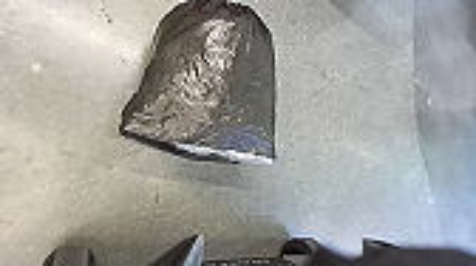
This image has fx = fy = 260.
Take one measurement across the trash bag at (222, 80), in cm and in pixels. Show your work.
True size ≈ 26.1 cm
Edge pixels: (145, 77), (272, 83)
Size in the image = sqrt((272 - 145)^2 + (83 - 77)^2) = 127 px
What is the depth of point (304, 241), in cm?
75.5
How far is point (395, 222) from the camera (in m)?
1.113
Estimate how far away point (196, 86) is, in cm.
47.5
